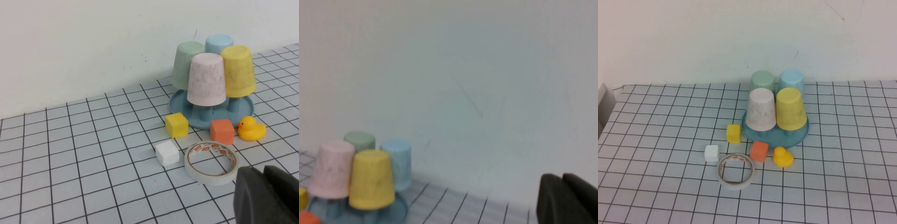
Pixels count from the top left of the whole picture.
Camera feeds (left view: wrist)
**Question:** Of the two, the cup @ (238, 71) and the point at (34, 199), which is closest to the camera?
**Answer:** point at (34, 199)

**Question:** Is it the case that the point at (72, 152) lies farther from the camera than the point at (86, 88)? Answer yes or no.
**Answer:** no

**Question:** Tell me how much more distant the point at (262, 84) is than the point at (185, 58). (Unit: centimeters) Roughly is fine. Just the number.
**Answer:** 15

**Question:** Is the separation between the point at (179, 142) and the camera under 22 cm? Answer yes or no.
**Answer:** no

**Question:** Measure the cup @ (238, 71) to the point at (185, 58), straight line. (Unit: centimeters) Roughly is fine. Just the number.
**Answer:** 10

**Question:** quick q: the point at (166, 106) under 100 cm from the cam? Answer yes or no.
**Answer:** yes

